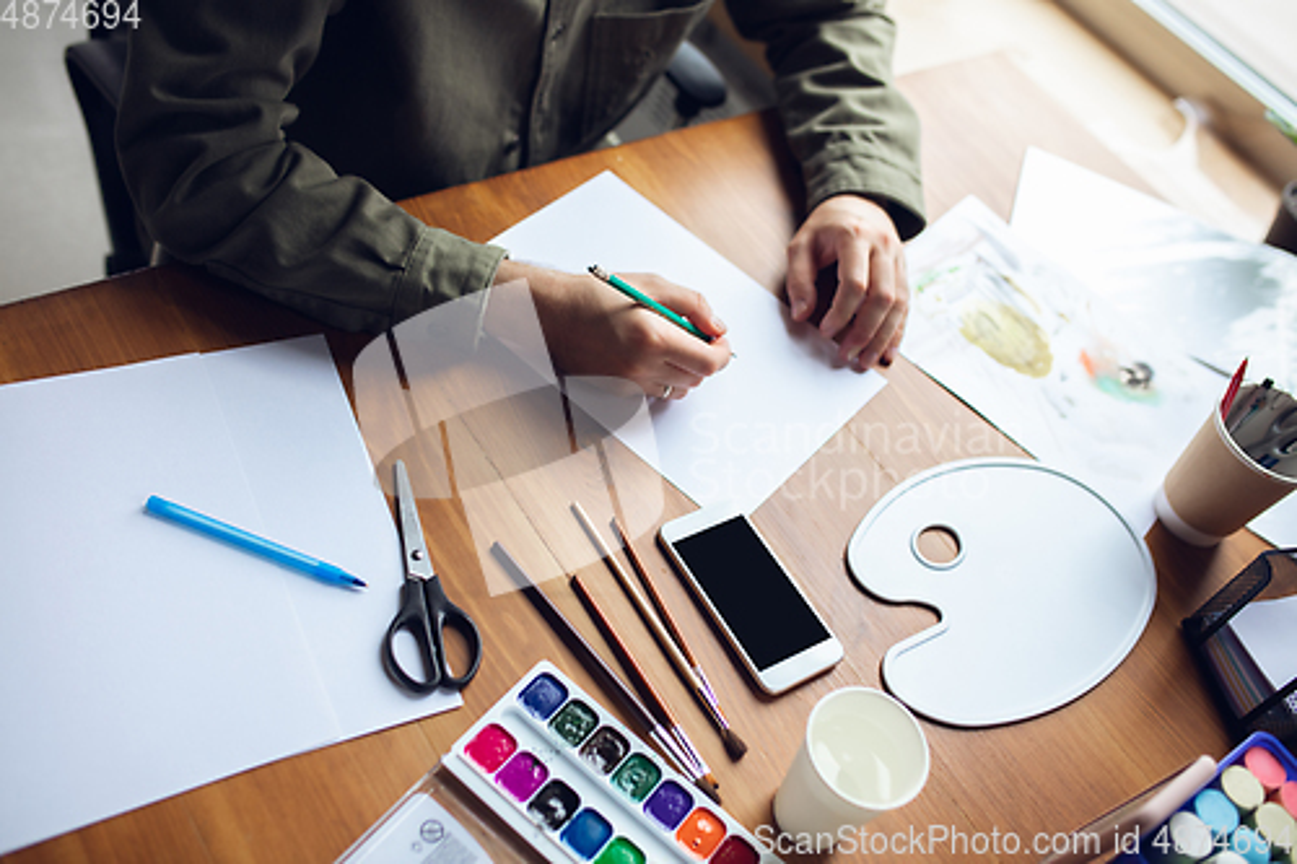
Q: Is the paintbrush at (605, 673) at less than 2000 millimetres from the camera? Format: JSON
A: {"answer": true}
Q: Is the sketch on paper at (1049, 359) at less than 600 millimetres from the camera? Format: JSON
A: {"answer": false}
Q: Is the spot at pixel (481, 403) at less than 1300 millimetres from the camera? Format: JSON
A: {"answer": true}
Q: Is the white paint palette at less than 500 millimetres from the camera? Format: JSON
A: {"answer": false}
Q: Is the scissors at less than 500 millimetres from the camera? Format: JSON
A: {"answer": false}
